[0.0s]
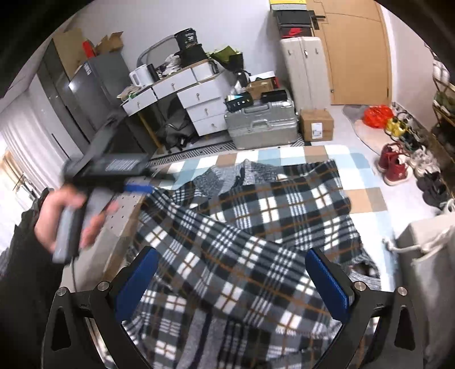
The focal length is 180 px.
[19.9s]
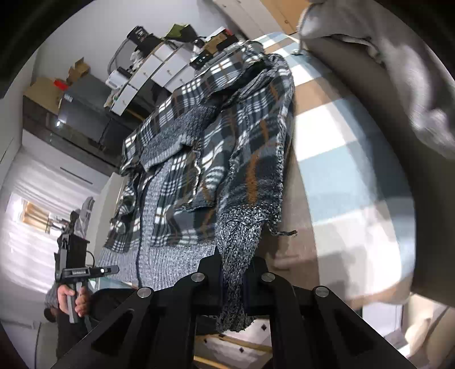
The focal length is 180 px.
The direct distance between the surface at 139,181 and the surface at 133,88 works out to 133 cm.
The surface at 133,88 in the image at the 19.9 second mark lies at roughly 117 cm from the camera.
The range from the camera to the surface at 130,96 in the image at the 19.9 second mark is 122 cm.
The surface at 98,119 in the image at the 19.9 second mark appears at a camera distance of 132 cm.
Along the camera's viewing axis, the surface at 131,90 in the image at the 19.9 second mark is 117 cm out.
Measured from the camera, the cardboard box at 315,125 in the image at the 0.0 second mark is 96 cm away.
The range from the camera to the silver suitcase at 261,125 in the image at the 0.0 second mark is 102 cm.
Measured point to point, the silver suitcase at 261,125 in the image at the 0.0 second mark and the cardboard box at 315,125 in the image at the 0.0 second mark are 35 cm apart.
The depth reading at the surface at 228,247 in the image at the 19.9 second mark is 10 cm.
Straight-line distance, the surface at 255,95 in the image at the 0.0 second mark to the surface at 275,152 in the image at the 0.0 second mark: 72 cm.
